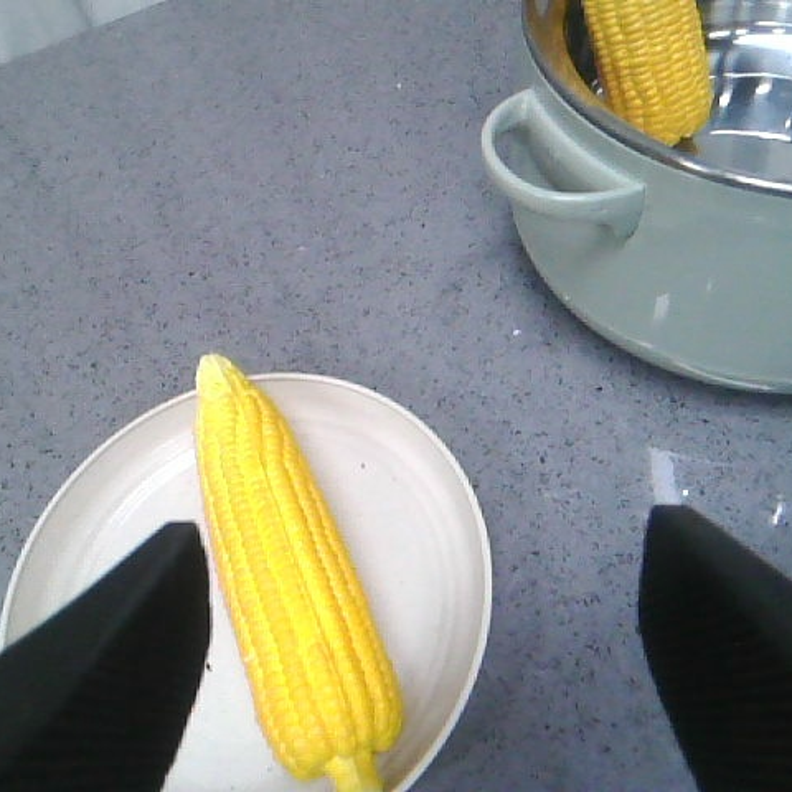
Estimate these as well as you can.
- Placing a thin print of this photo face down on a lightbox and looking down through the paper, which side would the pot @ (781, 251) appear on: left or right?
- left
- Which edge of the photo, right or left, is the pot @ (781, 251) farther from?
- left
